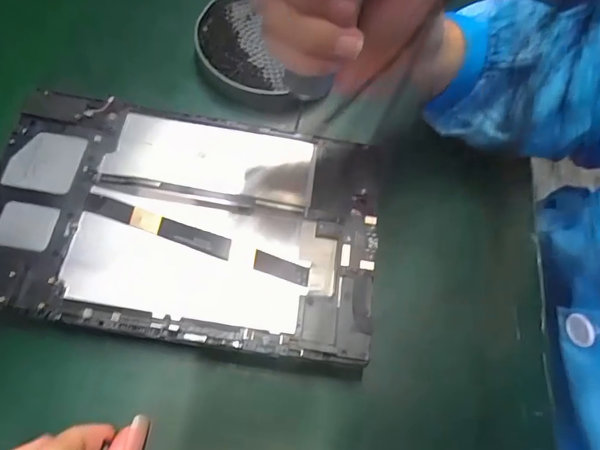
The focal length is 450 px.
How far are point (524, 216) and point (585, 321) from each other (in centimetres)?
8.9

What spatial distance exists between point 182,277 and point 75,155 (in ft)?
0.357

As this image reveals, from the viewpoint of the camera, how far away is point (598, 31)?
0.298 metres

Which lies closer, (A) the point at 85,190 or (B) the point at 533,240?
(A) the point at 85,190

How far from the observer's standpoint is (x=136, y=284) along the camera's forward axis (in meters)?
0.260

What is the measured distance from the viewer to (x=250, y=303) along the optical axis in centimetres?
26.4

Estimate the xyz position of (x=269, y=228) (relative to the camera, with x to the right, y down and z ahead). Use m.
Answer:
(-0.019, 0.002, 0.281)

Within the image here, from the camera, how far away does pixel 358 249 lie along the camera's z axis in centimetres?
28.3

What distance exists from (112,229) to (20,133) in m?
0.096

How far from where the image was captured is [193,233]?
274 mm

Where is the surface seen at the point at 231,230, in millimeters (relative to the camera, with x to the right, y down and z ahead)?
(-43, 4, 278)

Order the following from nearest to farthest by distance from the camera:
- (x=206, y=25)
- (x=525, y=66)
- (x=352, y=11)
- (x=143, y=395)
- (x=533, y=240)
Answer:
(x=352, y=11) < (x=143, y=395) < (x=525, y=66) < (x=533, y=240) < (x=206, y=25)

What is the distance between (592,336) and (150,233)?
0.883ft

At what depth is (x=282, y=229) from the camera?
0.928 ft

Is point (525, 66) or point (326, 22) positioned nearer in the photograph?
point (326, 22)

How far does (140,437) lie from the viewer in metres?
0.237

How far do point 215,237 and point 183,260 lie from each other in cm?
2.4

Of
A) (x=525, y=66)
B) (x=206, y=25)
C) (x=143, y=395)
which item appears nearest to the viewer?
(x=143, y=395)

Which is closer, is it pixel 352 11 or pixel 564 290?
pixel 352 11

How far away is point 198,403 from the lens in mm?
261

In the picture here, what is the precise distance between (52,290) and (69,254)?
2.3cm

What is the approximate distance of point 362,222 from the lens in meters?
0.290

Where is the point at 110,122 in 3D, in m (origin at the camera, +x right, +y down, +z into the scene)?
(-0.128, -0.069, 0.300)
